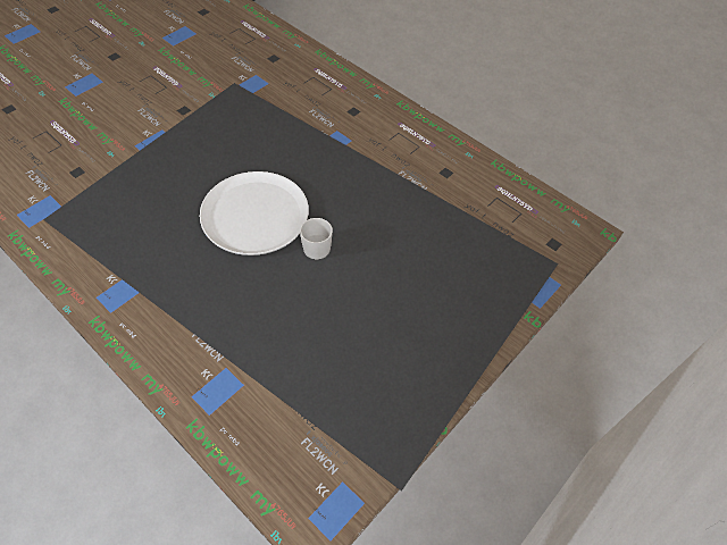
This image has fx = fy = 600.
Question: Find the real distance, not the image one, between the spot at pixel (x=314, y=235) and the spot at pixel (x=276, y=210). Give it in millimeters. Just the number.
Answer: 79

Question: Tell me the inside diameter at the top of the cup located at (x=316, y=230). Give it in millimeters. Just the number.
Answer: 43

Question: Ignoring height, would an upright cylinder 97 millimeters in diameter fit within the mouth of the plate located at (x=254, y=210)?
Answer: Yes

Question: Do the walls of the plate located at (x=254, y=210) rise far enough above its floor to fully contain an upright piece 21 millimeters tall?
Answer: No

